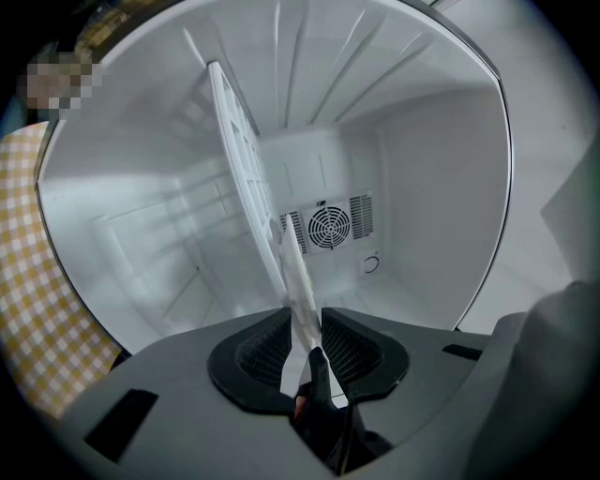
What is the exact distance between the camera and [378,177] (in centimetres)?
24.3

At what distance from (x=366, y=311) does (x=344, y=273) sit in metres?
0.096

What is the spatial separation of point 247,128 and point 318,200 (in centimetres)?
15.7

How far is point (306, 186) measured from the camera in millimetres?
231

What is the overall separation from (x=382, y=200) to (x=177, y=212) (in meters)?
0.378

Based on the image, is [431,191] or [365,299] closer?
[431,191]

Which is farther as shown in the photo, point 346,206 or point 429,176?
point 346,206

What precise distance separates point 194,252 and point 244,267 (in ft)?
0.320

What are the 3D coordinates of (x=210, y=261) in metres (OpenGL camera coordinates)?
(-0.181, -0.044, -0.247)

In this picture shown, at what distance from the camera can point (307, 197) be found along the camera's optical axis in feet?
0.782

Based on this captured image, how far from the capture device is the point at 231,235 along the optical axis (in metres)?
0.241

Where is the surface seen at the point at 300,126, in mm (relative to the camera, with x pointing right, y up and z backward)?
(-4, 163, -173)

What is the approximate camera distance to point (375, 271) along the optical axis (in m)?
0.327

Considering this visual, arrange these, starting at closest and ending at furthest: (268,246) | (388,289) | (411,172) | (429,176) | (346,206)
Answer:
(268,246), (429,176), (411,172), (346,206), (388,289)

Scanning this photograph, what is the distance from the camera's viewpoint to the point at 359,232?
11.07 inches

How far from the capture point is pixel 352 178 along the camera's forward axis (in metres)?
0.238

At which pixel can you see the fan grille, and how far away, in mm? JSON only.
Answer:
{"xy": [329, 225], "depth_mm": 257}

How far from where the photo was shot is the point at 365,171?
0.236 m
